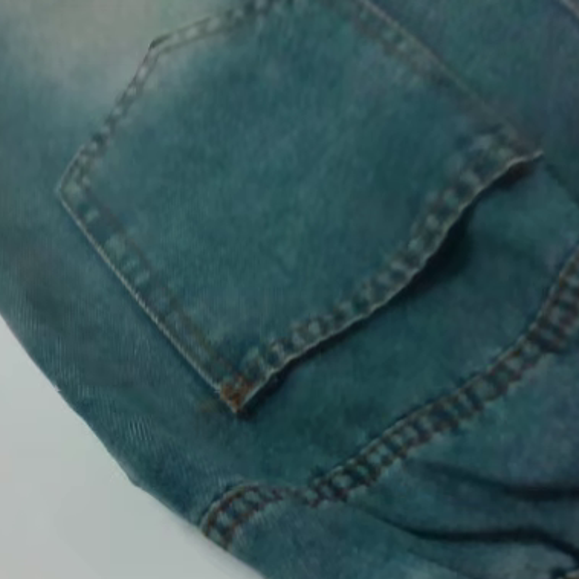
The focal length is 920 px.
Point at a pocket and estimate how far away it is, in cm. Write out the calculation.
Pixel: (289, 153)
Opposite edges: (140, 306), (408, 35)
Size in the image = sqrt((408 - 140)^2 + (306 - 35)^2) = 381 px
Physical size: about 12.3 cm
Distance from the camera = focal length * physical size / size in the image = 920 * 12.3 / 381 = 29.7 cm
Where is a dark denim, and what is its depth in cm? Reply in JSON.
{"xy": [375, 274], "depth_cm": 26.0}
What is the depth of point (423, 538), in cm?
22.8
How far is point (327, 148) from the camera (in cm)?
28.8
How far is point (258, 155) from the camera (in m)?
0.295
